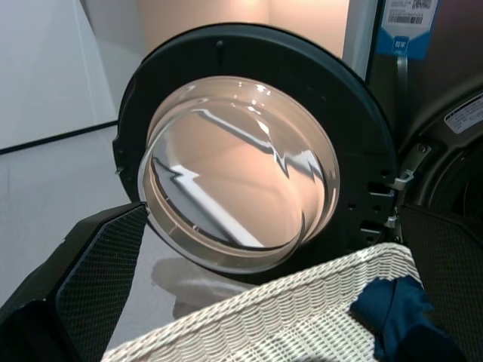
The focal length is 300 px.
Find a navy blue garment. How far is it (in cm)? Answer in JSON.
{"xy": [395, 308], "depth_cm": 35.0}
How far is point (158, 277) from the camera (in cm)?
82.5
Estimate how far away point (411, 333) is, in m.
0.329
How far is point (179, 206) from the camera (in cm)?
45.1
